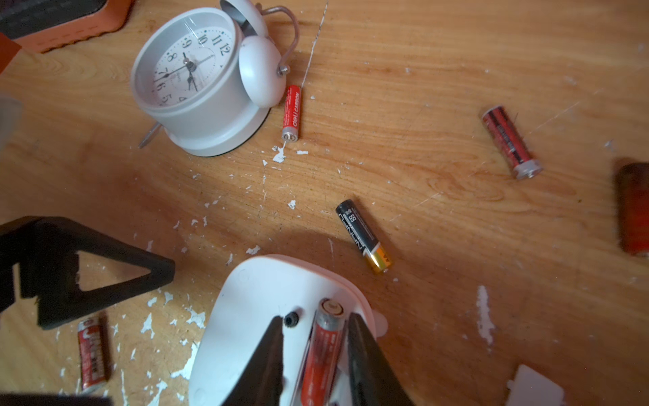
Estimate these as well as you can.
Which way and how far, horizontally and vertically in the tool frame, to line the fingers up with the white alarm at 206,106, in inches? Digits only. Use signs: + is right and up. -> [-3.4, 2.7]
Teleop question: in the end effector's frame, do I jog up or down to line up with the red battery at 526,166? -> up
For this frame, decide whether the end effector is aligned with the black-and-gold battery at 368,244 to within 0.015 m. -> Nope
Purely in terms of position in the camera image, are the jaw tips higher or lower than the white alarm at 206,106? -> Lower
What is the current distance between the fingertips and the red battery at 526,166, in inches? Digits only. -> 5.9
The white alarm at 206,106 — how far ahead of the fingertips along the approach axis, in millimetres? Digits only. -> 119
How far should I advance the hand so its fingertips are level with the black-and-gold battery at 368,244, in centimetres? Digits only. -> 5.5
